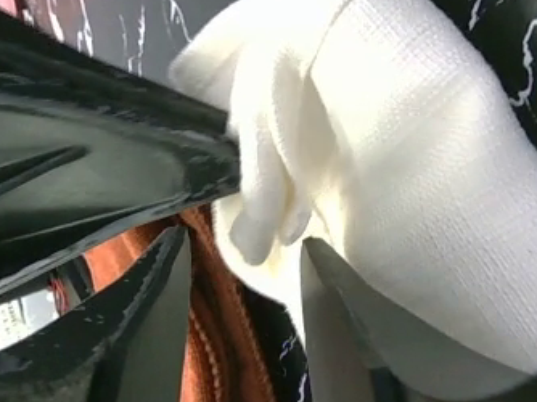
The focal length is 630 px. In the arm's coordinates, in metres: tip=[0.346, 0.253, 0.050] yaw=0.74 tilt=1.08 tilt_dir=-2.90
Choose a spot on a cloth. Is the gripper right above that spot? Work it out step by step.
Cloth: at (385, 143)
Where the gripper would land: (238, 244)
Offset right in the image ~ 0.027 m
Offset up in the image ~ 0.032 m
Image right, in the arm's axes = (cos(yaw), sin(yaw)) = (cos(0.74), sin(0.74)) = (0.738, 0.674)
Image up, in the arm's axes = (-sin(yaw), cos(yaw)) = (-0.674, 0.738)
Move = offset right * image right + offset up * image up = 0.027 * (0.738, 0.674) + 0.032 * (-0.674, 0.738) = (-0.002, 0.042) m
Goal = tip + move = (0.346, 0.253) + (-0.002, 0.042) = (0.344, 0.295) m
Distance to move = sqrt((-0.002)**2 + 0.042**2) = 0.042 m
Lined up (within 0.02 m)? 0.042 >= 0.02, so no
